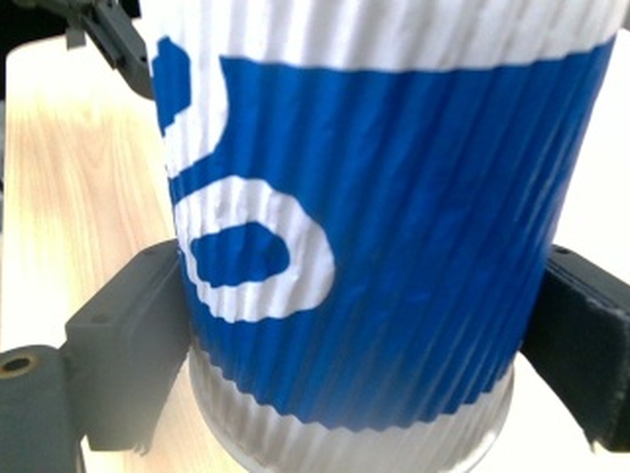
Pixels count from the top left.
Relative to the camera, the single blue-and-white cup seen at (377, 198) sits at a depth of 4.9 cm.
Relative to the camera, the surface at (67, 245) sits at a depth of 28.5 cm.
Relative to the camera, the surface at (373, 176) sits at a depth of 4.8 cm.
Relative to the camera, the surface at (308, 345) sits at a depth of 6.1 cm.
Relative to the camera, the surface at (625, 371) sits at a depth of 6.5 cm.
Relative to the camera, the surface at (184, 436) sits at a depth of 20.9 cm.
